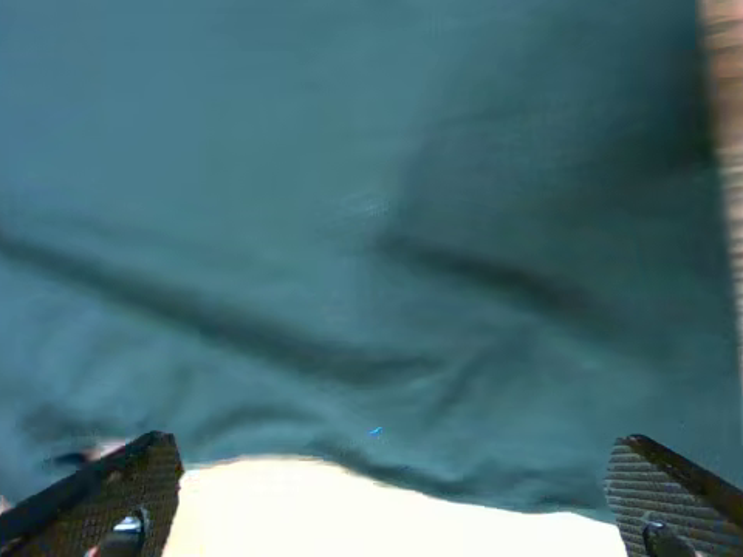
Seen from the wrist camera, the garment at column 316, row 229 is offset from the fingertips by 27 millimeters left.
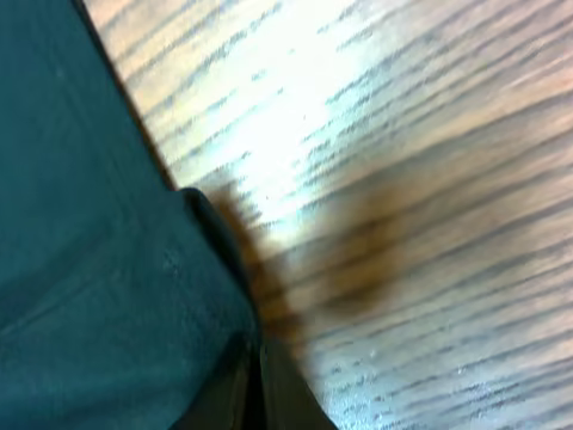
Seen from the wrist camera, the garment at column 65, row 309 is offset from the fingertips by 67 millimeters left.
